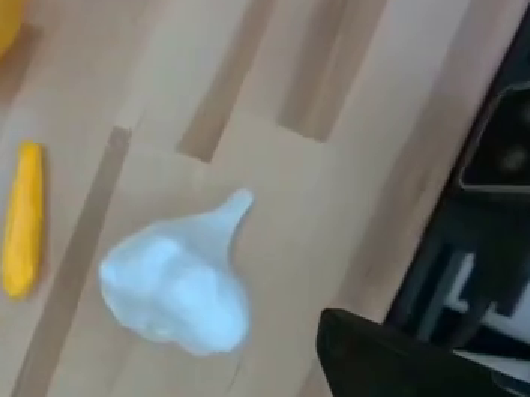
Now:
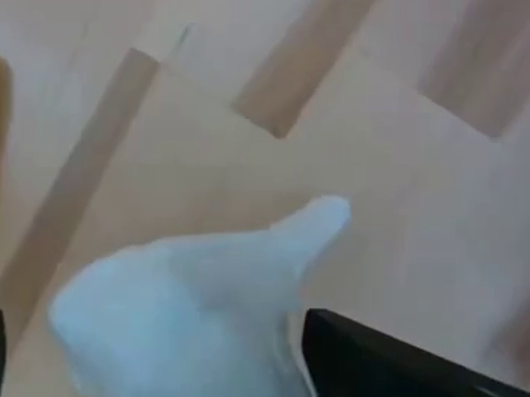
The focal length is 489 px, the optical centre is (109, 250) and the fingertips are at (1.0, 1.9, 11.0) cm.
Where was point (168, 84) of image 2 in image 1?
[138, 143]
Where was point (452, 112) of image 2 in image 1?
[297, 132]
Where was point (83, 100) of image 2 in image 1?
[92, 158]
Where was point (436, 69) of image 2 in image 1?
[283, 109]
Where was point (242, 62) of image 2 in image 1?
[177, 124]
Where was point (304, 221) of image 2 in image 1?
[229, 204]
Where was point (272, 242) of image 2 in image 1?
[213, 217]
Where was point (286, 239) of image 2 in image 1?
[221, 215]
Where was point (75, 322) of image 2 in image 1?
[114, 275]
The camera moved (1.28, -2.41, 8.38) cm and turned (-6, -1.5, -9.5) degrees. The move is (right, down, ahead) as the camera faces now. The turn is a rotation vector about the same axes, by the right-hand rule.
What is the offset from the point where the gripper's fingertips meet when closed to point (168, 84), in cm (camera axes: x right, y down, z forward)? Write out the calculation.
Match in image 1: (138, 143)
Lens distortion: small
With the camera's turn undone = (138, 143) rotated by (6, 1.5, 9.5) degrees = (174, 95)
Disparity in y = 95 - 84 = 11 px
Pixels from centre = 95 - 250 = -155 px
Depth = (focal length × move down - pixels from centre × move ahead) / disparity = (489 × (-2.41) - (-155) × 8.38) / 11 = (-1178.49 - (-1298.9)) / 11 = 120.41 / 11 = 10.9 cm
Right of the camera = (x - centre x) × depth / focal length = (168 - 109) × 10.9 / 489 = 1.3 cm
Down from the camera = (y - centre y) × depth / focal length = (84 - 250) × 10.9 / 489 = -3.7 cm
Offset = (right, down, depth) - fingertips = (1.3, -3.7, 10.9) - (1.0, 1.9, 11.0) = (0.3, -5.6, -0.1) cm
If I closed now, would that point be between the fingertips? no
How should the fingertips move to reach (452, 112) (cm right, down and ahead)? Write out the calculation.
Match in image 1: (297, 132)
Lens distortion: small
With the camera's turn undone = (297, 132) rotated by (6, 1.5, 9.5) degrees = (339, 110)
Disparity in x = 339 - 452 = -113 px
Pixels from centre = 339 - 109 = 230 px
Depth = (focal length × move right - pixels from centre × move ahead) / disparity = (489 × 1.28 - 230 × 8.38) / (-113) = (625.92 - 1927.4) / (-113) = -1301.48 / (-113) = 11.5 cm
Right of the camera = (x - centre x) × depth / focal length = (452 - 109) × 11.5 / 489 = 8.1 cm
Down from the camera = (y - centre y) × depth / focal length = (112 - 250) × 11.5 / 489 = -3.2 cm
Offset = (right, down, depth) - fingertips = (8.1, -3.2, 11.5) - (1.0, 1.9, 11.0) = (7.1, -5.1, 0.5) cm
If I closed now, would that point be between the fingertips? no
